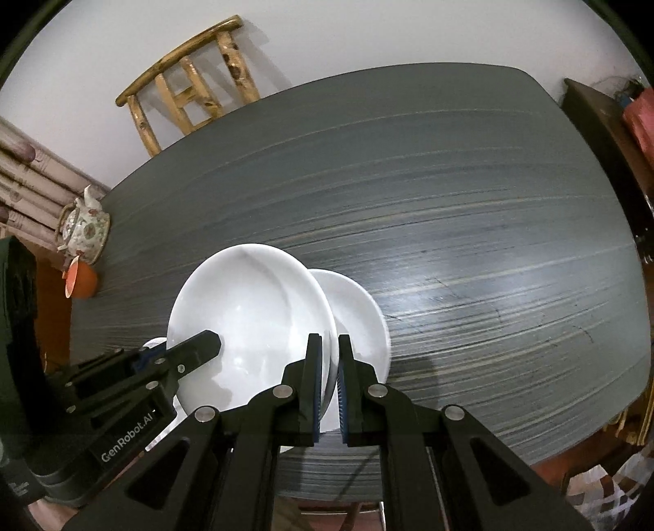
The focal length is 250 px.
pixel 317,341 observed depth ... 11 cm.
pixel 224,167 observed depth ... 34 cm.
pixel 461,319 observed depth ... 20 cm.
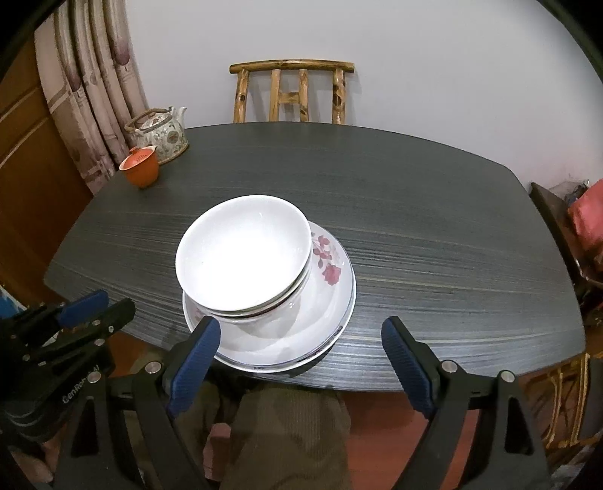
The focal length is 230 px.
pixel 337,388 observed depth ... 20 cm.
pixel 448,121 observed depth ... 58 cm.
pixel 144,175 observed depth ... 39 cm.
